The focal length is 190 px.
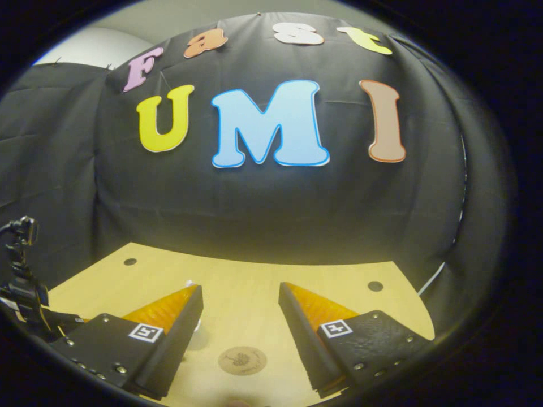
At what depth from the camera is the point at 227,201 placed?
573mm

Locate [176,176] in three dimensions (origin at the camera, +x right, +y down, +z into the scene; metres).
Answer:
(-0.338, -0.114, 0.587)

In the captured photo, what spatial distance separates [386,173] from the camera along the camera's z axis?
18.48 inches

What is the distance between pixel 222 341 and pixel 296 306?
0.29m

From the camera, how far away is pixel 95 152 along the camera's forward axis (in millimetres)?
611

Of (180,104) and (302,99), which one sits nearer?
(302,99)

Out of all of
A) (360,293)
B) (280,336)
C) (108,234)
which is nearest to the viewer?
(280,336)

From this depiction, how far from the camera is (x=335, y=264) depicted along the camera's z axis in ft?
1.86

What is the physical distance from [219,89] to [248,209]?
0.49 meters

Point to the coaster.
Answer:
(242, 360)

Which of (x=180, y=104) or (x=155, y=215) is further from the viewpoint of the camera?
(x=155, y=215)

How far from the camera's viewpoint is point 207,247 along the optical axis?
625 millimetres

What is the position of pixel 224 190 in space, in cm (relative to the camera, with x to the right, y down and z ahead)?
(-15.1, -4.7, 56.9)

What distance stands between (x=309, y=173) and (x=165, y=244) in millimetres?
645

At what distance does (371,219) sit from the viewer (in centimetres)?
51.2

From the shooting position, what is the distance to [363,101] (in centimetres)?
42.5

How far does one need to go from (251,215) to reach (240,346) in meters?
0.42

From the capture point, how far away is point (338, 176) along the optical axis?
49.6 cm
